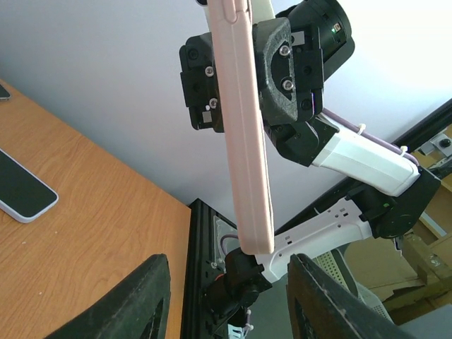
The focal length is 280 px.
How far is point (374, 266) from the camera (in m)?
3.03
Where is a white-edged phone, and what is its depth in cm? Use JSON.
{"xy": [229, 15], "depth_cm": 8.5}
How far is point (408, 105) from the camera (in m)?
0.69
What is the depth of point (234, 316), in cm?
56.6
